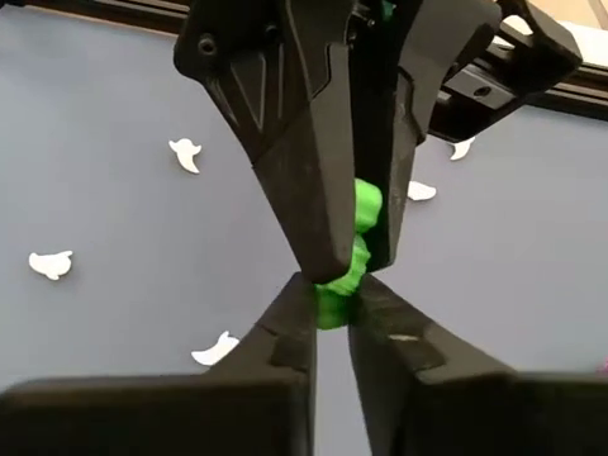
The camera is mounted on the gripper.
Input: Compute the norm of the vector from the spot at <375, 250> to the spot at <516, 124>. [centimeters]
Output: 42.6
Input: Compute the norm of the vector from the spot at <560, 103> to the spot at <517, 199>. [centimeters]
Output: 16.4
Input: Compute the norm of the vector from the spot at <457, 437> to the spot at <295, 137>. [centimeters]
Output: 6.4
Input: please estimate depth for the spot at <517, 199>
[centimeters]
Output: 38.9
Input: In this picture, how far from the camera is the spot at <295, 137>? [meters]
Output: 0.091
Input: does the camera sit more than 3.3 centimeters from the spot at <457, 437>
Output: yep
